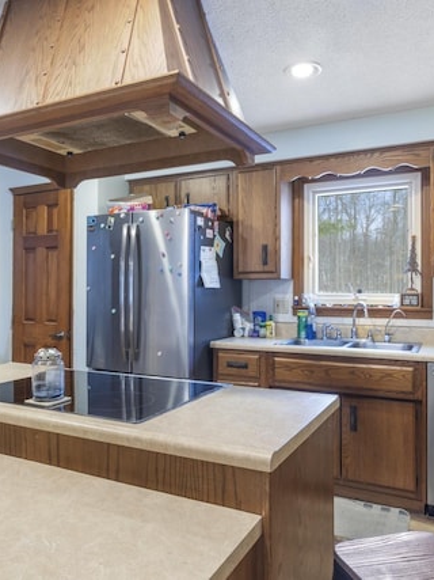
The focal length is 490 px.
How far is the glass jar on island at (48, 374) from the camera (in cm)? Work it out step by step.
Opposite edges: (48, 347), (47, 401)
Real size ~ 16.9 cm
Size in the image = sqrt((48 - 47)**2 + (401 - 347)**2) = 54 px
Distance = focal length * real size / size in the image = 490 * 16.9 / 54 = 153.4 cm
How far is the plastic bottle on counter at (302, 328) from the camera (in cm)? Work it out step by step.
Opposite edges: (302, 309), (302, 342)
Real size ~ 22.9 cm
Size in the image = 342 - 309 = 33 px
Distance = focal length * real size / size in the image = 490 * 22.9 / 33 = 340.0 cm
